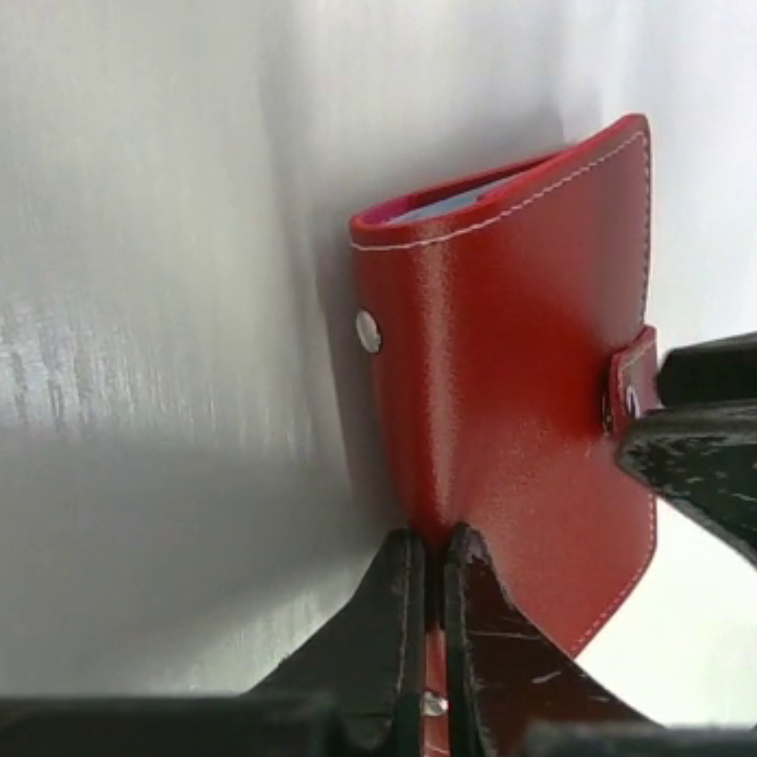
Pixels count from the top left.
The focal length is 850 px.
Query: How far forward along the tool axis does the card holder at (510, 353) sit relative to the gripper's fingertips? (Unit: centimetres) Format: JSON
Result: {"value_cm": 1.9}
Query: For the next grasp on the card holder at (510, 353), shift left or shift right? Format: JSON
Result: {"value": "right"}
